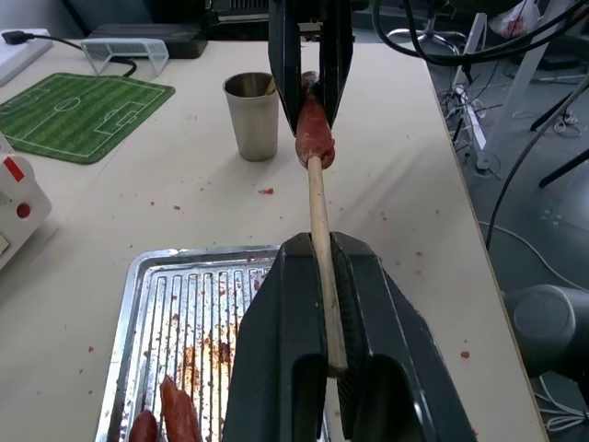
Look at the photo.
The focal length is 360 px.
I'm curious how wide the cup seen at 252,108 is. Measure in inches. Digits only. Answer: 1.9
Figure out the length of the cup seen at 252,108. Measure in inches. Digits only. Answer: 3.7
